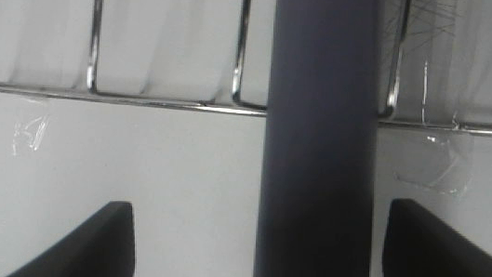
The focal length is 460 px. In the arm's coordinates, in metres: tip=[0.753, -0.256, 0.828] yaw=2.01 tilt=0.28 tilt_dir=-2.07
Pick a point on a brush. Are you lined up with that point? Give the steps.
Brush: pixel (324, 92)
Going straight down, the gripper lands at: (289, 152)
Offset right in the picture: about 0.017 m
Offset up in the picture: about 0.038 m
Picture right, in the arm's axes = (cos(yaw), sin(yaw)) = (cos(2.01), sin(2.01)) = (-0.425, 0.905)
Picture up, in the arm's axes = (-sin(yaw), cos(yaw)) = (-0.905, -0.425)
Move = offset right * picture right + offset up * picture up = 0.017 * (-0.425, 0.905) + 0.038 * (-0.905, -0.425) = (-0.042, -0.001) m
New position = tip + move = (0.753, -0.256) + (-0.042, -0.001) = (0.711, -0.257) m
Distance to move = sqrt((-0.042)^2 + (-0.001)^2) = 0.042 m
Lined up (within 0.02 m)? 0.042 >= 0.02, so no
